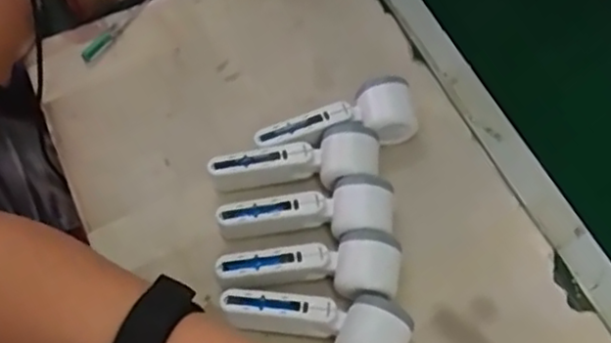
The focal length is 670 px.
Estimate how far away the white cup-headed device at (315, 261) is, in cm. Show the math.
Opposite edges: (215, 271), (401, 261)
Physical size ≈ 17.6 cm
Size in pixels = √((401 − 215)² + (271 − 261)²) = 186 px
Depth = focal length × physical size / size in pixels = 670 × 17.6 / 186 = 63.4 cm
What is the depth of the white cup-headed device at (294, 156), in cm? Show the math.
Opposite edges: (217, 188), (379, 143)
Physical size ≈ 16.9 cm
Size in pixels = √((379 − 217)² + (188 − 143)²) = 168 px
Depth = focal length × physical size / size in pixels = 670 × 16.9 / 168 = 67.4 cm
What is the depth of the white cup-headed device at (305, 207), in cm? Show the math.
Opposite edges: (216, 220), (393, 202)
Physical size ≈ 17.4 cm
Size in pixels = √((393 − 216)² + (220 − 202)²) = 178 px
Depth = focal length × physical size / size in pixels = 670 × 17.4 / 178 = 65.5 cm
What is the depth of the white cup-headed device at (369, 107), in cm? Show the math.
Opposite edges: (257, 132), (417, 130)
Physical size ≈ 16.5 cm
Size in pixels = √((417 − 257)² + (132 − 130)²) = 160 px
Depth = focal length × physical size / size in pixels = 670 × 16.5 / 160 = 69.1 cm
